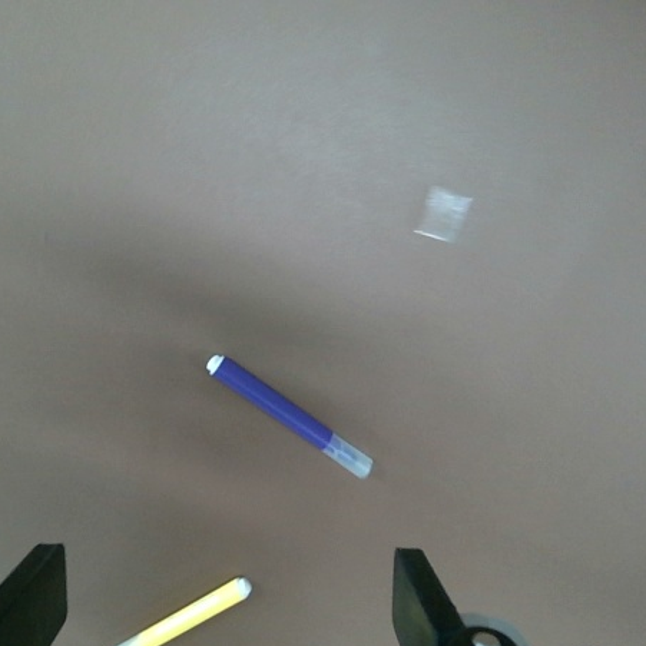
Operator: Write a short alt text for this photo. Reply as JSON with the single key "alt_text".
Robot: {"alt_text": "A purple marker, a yellow marker and a small clear piece of plastic-like material on a plain brownish-grey surface, with dark gripper fingers at the bottom edge."}
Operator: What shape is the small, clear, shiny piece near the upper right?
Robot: It is roughly a four-sided, slightly slanted rectangle.
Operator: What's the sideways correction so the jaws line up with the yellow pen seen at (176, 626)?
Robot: left: 5.8 cm
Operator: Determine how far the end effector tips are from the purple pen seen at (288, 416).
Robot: 21.5 cm
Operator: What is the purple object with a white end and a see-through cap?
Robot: A marker pen
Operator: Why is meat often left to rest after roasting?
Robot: Resting helps the meat keep more of its juices when it is cut.
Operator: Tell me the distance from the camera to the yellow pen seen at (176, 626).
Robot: 41.8 cm
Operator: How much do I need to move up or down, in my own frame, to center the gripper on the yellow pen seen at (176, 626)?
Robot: down: 16.9 cm
